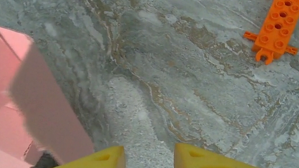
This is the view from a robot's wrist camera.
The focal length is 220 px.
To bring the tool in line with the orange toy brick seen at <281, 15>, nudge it right.
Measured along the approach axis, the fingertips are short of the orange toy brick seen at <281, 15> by 19.0 centimeters.
